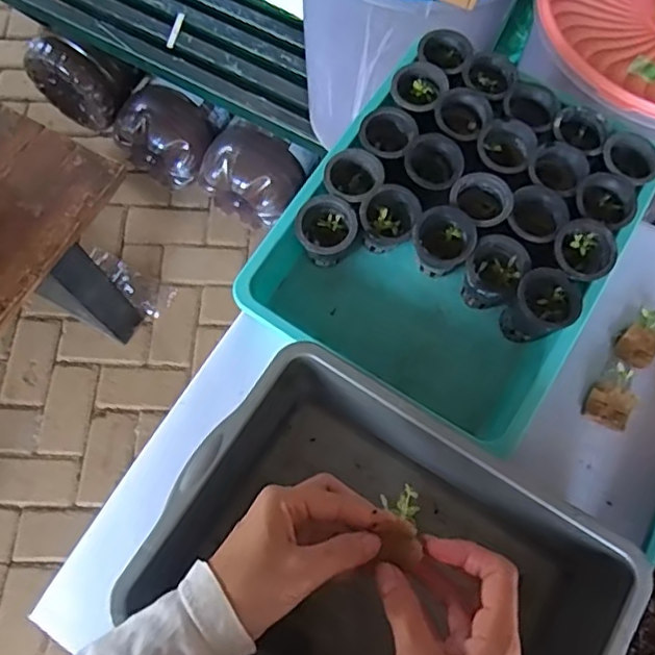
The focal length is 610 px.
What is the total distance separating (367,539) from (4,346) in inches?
50.12

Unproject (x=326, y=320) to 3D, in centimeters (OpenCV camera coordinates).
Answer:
(-0.1, -0.7, 56.3)

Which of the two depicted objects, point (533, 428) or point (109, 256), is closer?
point (533, 428)

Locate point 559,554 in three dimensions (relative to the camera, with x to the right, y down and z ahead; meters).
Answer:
(0.173, 0.169, 0.470)

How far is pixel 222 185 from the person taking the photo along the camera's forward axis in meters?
1.348

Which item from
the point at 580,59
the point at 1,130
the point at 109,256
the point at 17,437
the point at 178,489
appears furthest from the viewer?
the point at 109,256

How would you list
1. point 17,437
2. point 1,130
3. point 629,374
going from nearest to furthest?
point 629,374 < point 1,130 < point 17,437

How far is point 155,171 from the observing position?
148.1 cm

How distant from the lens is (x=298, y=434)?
20.65 inches

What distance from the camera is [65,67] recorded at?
1.292m

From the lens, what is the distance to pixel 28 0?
4.071 ft

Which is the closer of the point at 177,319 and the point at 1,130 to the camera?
the point at 1,130

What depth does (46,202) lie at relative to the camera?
103.6cm

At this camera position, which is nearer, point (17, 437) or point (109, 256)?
point (17, 437)

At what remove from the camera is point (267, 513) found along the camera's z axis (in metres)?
0.364

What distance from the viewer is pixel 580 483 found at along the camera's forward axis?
53.1cm

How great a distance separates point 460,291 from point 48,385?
43.23 inches

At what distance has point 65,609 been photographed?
1.643 ft

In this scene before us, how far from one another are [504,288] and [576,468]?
0.165 metres

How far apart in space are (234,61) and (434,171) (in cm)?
75.9

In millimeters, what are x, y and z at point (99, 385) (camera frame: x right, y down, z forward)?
(-515, 131, 1368)

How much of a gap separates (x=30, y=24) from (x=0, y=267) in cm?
103.9

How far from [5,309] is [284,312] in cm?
62.3
